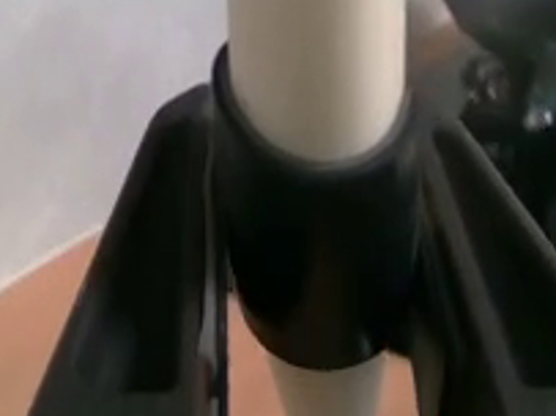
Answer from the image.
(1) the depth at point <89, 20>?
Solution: 684 millimetres, roughly.
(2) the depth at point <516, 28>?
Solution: 1003 millimetres, roughly.
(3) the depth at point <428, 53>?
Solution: 1116 millimetres, roughly.
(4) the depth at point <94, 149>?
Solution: 736 millimetres, roughly.
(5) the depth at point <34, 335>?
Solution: 632 millimetres, roughly.
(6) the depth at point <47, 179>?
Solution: 698 millimetres, roughly.
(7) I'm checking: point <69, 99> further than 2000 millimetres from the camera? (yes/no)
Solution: No.
